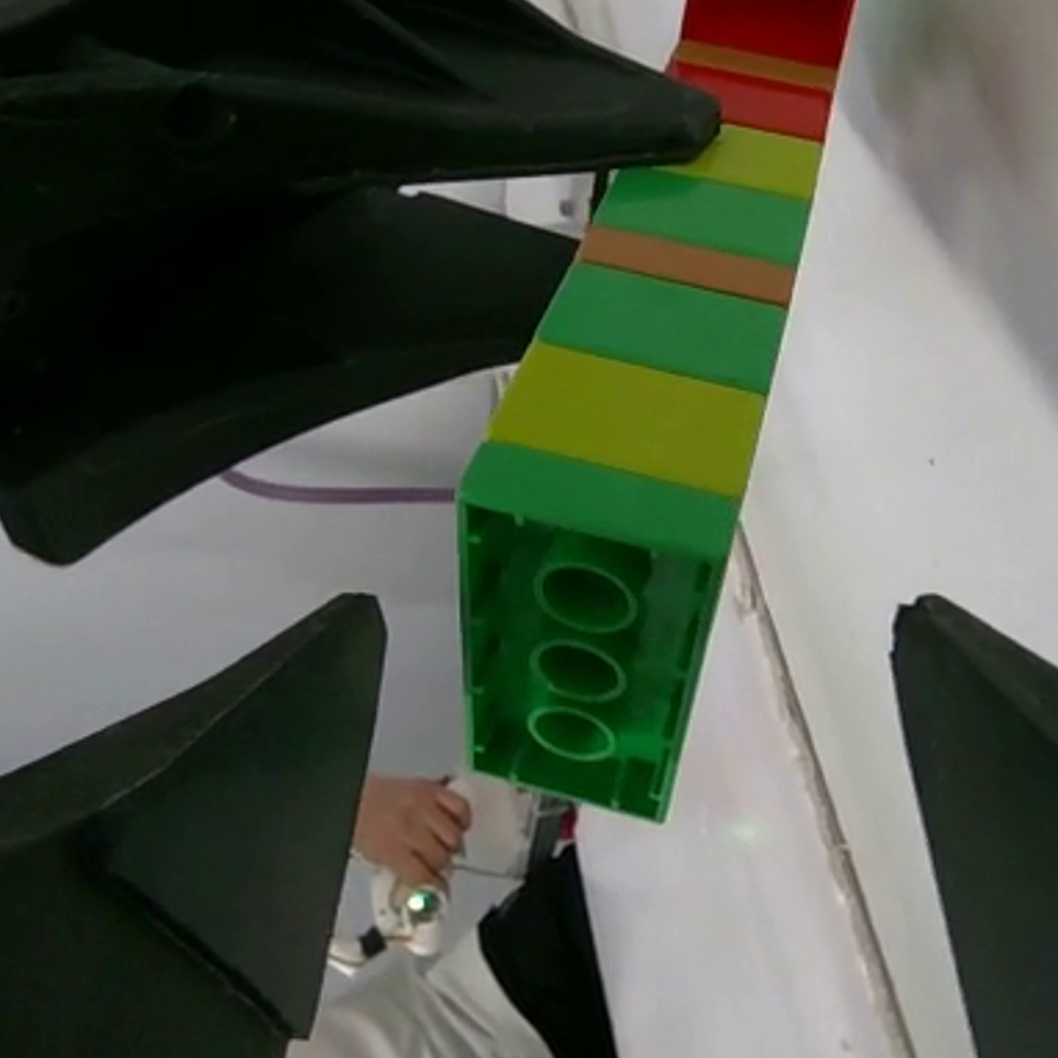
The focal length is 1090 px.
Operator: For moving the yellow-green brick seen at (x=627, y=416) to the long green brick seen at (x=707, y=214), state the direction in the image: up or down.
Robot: up
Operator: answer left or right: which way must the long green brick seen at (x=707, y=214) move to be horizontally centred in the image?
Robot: left
